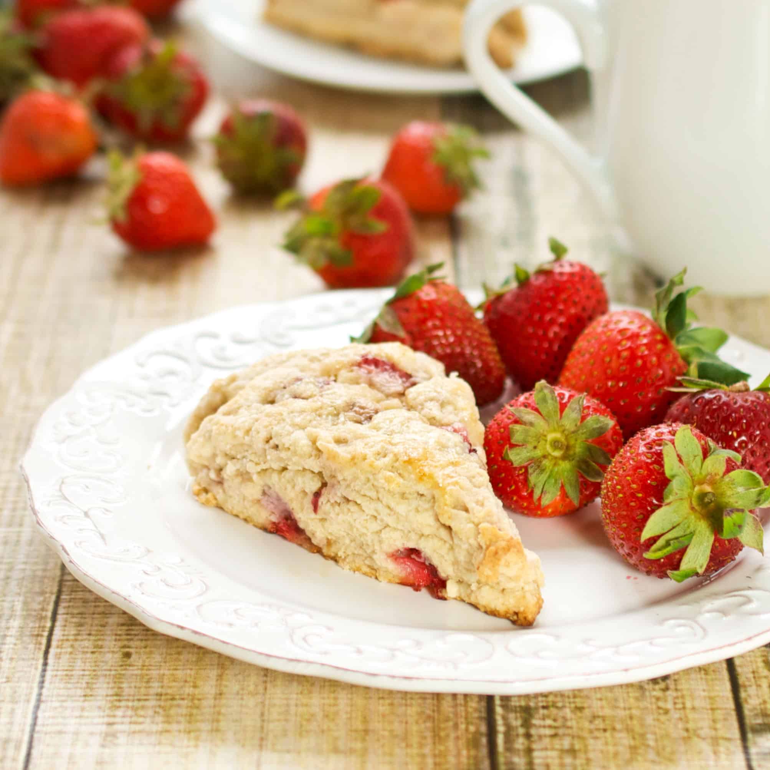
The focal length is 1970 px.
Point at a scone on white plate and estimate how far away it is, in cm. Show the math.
Position in the image: (367, 470)
Endpoints: (210, 388), (541, 573)
Apparent size = √((541 − 210)² + (573 − 388)²) = 379 px
Real size ≈ 9.3 cm
Depth = focal length × real size / apparent size = 1970 × 9.3 / 379 = 48.3 cm
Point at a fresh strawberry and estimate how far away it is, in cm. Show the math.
Position in the image: (645, 358)
Endpoints: (560, 383), (721, 330)
Apparent size = √((721 − 560)² + (383 − 330)²) = 169 px
Real size ≈ 4.4 cm
Depth = focal length × real size / apparent size = 1970 × 4.4 / 169 = 51.3 cm
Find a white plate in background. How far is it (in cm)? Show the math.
Position in the image: (350, 66)
Endpoints: (188, 15), (578, 43)
Apparent size = √((578 − 188)² + (43 − 15)²) = 391 px
Real size ≈ 14.9 cm
Depth = focal length × real size / apparent size = 1970 × 14.9 / 391 = 75.1 cm
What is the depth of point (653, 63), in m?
0.579
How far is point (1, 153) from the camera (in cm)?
67.9
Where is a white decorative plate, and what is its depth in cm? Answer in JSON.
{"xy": [401, 629], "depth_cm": 45.8}
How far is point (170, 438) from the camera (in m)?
0.521
